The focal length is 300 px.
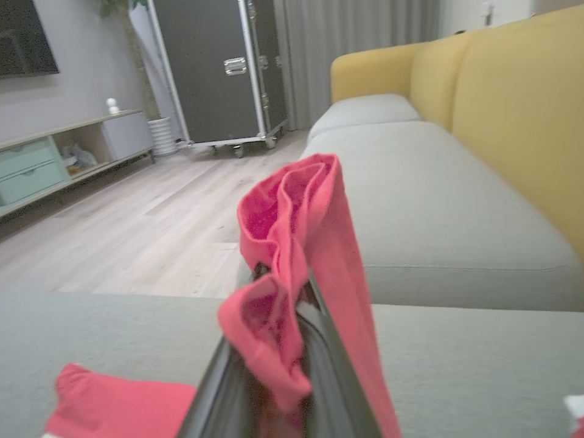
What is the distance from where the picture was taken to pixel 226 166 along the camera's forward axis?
2.44m

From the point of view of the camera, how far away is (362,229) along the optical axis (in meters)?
0.53

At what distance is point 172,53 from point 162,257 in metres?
1.86

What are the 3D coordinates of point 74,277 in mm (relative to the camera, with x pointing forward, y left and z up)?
(1188, 909, -241)

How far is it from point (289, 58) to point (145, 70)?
1434 millimetres

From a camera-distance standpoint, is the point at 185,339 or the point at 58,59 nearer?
the point at 185,339

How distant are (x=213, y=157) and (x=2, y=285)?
1882 millimetres

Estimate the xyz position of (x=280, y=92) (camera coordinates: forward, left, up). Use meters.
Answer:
(3.020, 0.113, 1.229)

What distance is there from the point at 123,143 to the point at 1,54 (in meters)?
0.90

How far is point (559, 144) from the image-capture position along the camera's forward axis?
56.8cm

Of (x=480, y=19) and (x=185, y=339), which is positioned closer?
(x=185, y=339)

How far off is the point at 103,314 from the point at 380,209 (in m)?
0.49

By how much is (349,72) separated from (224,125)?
1.07 metres

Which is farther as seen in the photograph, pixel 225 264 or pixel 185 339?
pixel 225 264

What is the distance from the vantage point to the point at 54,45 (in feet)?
7.45

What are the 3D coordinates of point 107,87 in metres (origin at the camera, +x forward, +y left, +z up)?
(2.771, 1.703, 1.220)

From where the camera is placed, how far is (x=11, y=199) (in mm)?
1662

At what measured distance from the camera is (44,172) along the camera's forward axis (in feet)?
6.10

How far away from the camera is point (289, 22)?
3105 mm

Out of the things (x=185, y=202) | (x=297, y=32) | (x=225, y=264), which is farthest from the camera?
(x=297, y=32)

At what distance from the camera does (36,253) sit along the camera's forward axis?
4.751 ft

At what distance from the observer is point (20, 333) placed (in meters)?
0.36

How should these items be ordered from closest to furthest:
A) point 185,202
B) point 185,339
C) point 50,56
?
point 185,339 → point 185,202 → point 50,56
